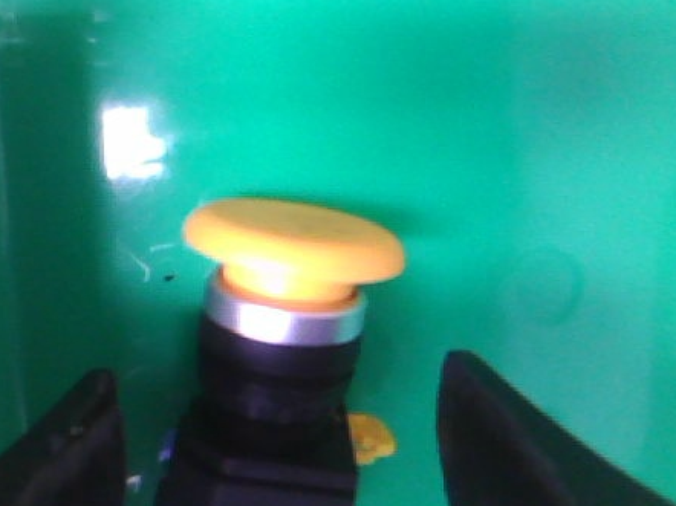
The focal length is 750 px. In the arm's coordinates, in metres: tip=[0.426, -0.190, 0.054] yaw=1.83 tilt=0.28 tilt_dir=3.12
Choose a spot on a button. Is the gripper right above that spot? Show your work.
Button: pixel (294, 246)
Spot straight below the gripper: (289, 406)
Error right in the picture ≈ 0.002 m
Error up in the picture ≈ 0.025 m
Picture right, in the arm's axes = (cos(yaw), sin(yaw)) = (cos(1.83), sin(1.83)) = (-0.256, 0.967)
Picture up, in the arm's axes = (-sin(yaw), cos(yaw)) = (-0.967, -0.256)
Move = error right · picture right + error up · picture up = 0.002 · (-0.256, 0.967) + 0.025 · (-0.967, -0.256) = (-0.025, -0.004) m
Goal = tip + move = (0.426, -0.190) + (-0.025, -0.004) = (0.401, -0.194) m
Length of the move = √((-0.025)² + (-0.004)²) = 0.025 m
Lined up (within 0.02 m)? 0.025 ≥ 0.02, so no
